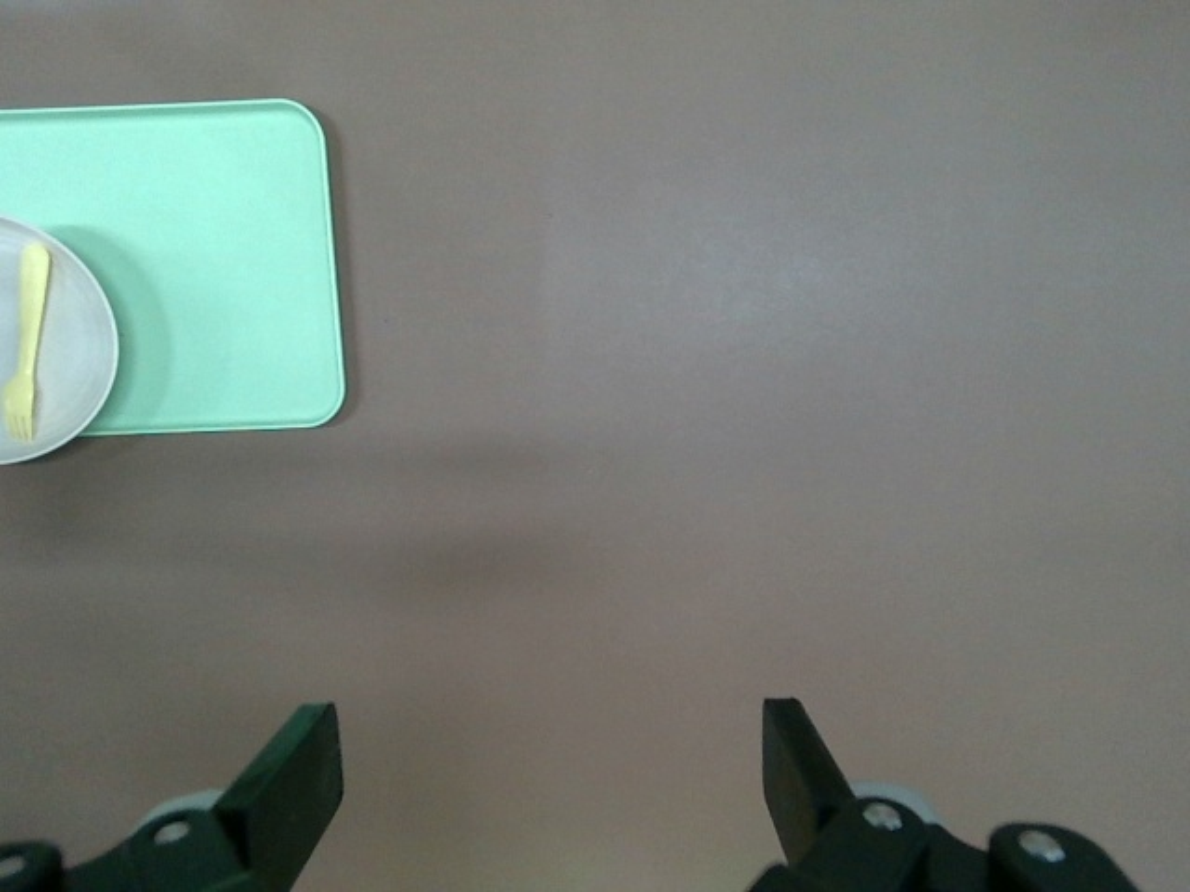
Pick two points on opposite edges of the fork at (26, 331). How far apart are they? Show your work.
Real size ≈ 16.3 cm
Edges: (16, 436), (36, 242)
Size in pixels = √((36 − 16)² + (436 − 242)²) = 195 px
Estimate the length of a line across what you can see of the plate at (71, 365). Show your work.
Real size ≈ 16.9 cm
Edges: (59, 242), (59, 445)
Size in pixels = 445 − 242 = 203 px
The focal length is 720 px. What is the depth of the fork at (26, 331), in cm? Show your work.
Distance = focal length × real size ÷ size in pixels = 720 × 16.3 ÷ 195 = 60.2 cm
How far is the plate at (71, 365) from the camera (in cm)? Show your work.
Distance = focal length × real size ÷ size in pixels = 720 × 16.9 ÷ 203 = 59.9 cm
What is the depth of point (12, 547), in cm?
64.0
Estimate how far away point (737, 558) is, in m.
0.63
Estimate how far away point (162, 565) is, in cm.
64.0
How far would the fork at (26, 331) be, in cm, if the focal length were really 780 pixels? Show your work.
Distance = focal length × real size ÷ size in pixels = 780 × 16.3 ÷ 195 = 65.2 cm
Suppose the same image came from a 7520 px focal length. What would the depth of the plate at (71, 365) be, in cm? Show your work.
Distance = focal length × real size ÷ size in pixels = 7520 × 16.9 ÷ 203 = 626.0 cm
